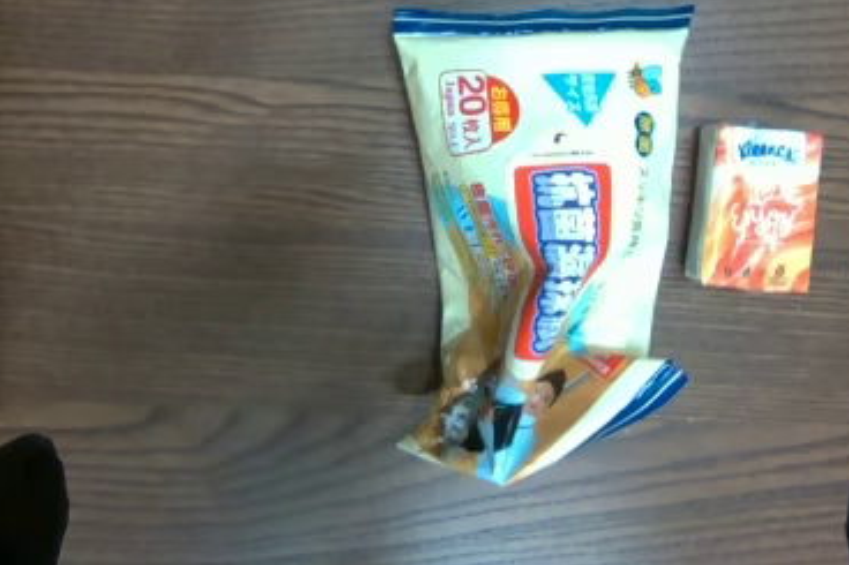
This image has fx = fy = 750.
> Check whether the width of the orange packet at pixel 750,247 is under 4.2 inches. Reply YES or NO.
YES.
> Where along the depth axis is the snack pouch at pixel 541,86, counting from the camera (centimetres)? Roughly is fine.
33 centimetres.
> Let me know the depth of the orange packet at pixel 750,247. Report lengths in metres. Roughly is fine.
0.34 metres.
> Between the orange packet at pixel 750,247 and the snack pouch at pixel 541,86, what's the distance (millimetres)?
121 millimetres.
